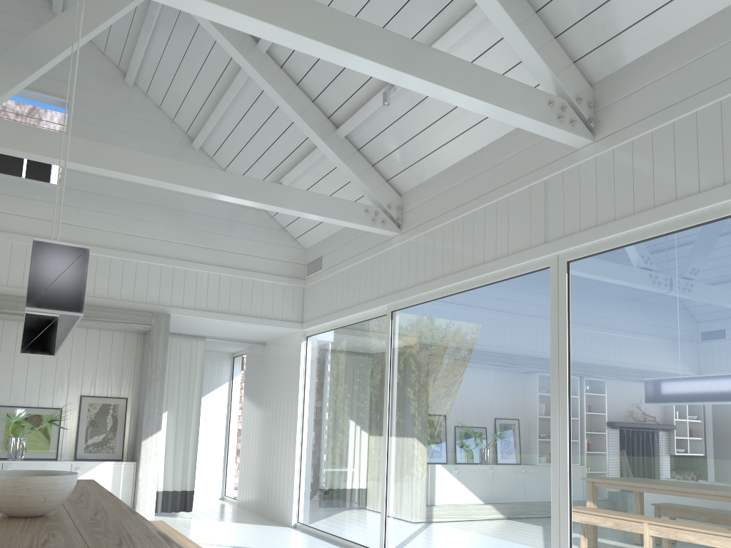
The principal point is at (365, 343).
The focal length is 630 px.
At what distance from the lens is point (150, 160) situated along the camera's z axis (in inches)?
195

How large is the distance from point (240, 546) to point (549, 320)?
3.88m

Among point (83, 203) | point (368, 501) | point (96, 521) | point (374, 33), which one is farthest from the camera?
point (83, 203)

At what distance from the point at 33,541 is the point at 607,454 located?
119 inches

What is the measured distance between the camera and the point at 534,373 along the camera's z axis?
4345 millimetres

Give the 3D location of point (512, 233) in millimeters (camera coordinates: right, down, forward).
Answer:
(1087, -806, 4639)

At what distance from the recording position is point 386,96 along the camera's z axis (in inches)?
194

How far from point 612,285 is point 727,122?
3.44ft

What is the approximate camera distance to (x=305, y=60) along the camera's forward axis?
212 inches

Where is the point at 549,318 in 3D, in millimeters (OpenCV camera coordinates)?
(1248, -166, 4271)

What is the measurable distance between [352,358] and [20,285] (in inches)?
138

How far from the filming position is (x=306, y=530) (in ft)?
24.2

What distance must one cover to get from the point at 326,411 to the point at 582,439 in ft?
12.5

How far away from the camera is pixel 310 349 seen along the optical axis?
25.7 ft

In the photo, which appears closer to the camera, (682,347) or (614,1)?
(682,347)

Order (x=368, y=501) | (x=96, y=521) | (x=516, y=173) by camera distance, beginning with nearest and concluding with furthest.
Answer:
(x=96, y=521) → (x=516, y=173) → (x=368, y=501)

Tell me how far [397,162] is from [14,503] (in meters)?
4.28

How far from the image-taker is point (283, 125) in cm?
630

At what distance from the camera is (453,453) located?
5042 millimetres

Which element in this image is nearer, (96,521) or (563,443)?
(96,521)

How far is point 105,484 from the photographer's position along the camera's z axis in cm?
671

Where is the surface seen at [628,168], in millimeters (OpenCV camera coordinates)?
(1582, -1049, 3785)
